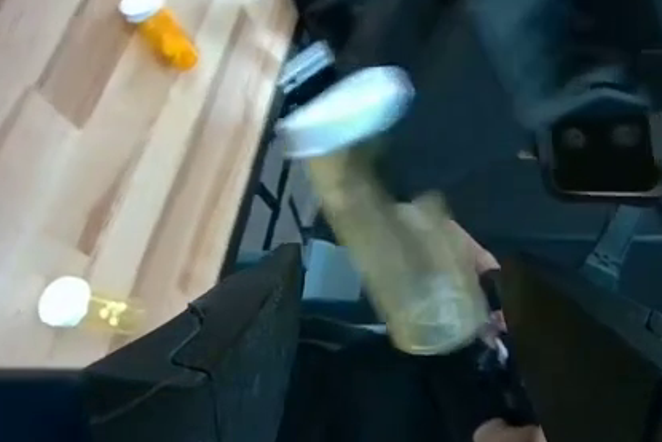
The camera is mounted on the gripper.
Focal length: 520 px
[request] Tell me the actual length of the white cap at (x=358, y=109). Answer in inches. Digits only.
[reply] 1.1
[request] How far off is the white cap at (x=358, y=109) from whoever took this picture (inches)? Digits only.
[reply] 4.1
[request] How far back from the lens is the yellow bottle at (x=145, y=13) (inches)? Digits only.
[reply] 13.4
